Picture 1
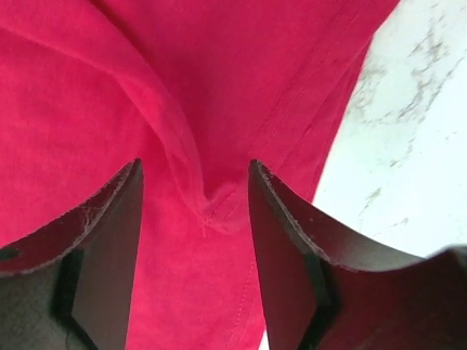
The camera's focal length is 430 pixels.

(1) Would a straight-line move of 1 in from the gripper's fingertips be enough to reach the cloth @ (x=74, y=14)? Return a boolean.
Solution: False
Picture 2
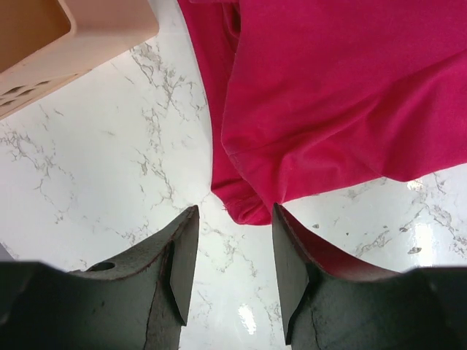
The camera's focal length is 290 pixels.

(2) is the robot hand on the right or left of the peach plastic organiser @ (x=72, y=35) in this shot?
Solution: right
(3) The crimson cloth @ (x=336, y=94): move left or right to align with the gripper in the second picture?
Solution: left
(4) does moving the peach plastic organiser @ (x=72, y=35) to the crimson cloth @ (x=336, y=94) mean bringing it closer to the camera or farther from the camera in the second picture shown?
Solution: farther
